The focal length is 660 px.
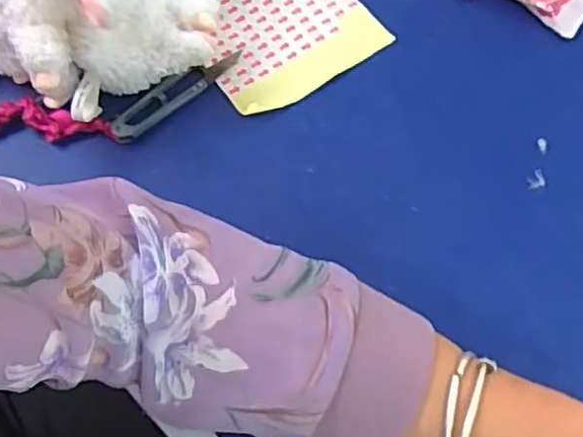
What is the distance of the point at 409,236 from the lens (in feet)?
1.398

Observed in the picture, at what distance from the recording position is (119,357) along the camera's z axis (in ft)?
1.004

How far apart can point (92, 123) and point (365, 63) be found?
190 mm

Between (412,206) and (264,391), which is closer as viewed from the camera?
(264,391)

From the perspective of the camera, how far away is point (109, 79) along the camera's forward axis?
405mm

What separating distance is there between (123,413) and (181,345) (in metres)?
0.263

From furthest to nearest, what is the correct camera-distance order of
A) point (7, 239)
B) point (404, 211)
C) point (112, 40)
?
point (404, 211)
point (112, 40)
point (7, 239)

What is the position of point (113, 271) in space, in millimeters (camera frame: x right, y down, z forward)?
(-81, 24, 295)

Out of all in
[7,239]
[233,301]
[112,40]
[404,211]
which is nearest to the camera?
[7,239]

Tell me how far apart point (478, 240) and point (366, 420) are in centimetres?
15.2

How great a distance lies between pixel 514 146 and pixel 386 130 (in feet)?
0.266

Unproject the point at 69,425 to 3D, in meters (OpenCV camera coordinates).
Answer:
(-0.175, 0.162, 0.519)

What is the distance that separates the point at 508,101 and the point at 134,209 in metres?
0.266

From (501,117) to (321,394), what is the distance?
0.230 meters

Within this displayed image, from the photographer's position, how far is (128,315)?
0.298m

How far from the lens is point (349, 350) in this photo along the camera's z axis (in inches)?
12.66

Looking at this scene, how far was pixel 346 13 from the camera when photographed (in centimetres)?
46.8

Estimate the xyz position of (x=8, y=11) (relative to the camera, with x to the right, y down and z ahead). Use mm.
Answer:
(-166, -121, 363)

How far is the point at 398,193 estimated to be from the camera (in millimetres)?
433

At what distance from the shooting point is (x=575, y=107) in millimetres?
452

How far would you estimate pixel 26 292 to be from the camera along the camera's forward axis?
256 millimetres

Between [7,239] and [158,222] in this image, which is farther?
[158,222]

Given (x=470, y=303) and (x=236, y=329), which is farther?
(x=470, y=303)
